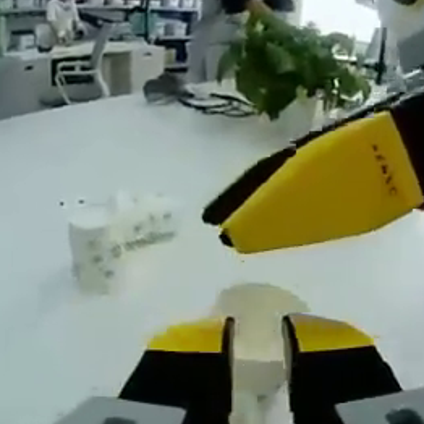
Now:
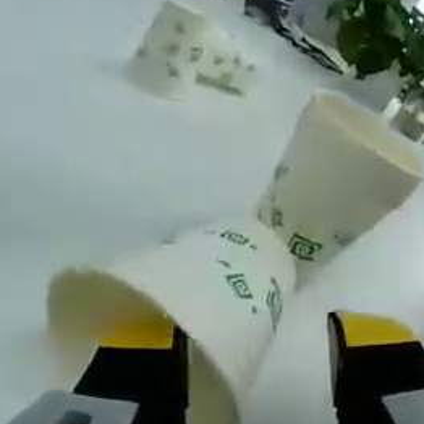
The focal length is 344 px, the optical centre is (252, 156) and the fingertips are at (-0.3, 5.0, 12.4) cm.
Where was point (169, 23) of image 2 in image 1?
[84, 244]
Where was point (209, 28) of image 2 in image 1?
[116, 222]
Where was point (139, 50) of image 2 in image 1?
[74, 265]
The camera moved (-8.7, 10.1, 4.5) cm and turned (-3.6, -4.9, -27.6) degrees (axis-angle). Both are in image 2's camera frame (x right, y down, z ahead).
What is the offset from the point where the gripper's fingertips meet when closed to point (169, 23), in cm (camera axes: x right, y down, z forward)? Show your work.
In image 1: (84, 244)
Lens distortion: too large to triangulate
Depth by eye ≈ 28.2 cm
Right of the camera ≈ -7.4 cm
Down from the camera ≈ -11.8 cm
From the fingertips = (right, down, depth) − fingertips = (-7.4, -11.8, 28.2) − (-0.3, 5.0, 12.4) = (-7.1, -16.8, 15.8) cm
Would the fingertips close on that exact spot? no
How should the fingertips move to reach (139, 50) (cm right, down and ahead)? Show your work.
In image 1: (74, 265)
Lens distortion: too large to triangulate
Depth by eye ≈ 30.3 cm
Right of the camera ≈ -10.7 cm
Down from the camera ≈ -10.0 cm
From the fingertips = (right, down, depth) − fingertips = (-10.7, -10.0, 30.3) − (-0.3, 5.0, 12.4) = (-10.4, -15.0, 17.9) cm
Would the fingertips close on that exact spot? no
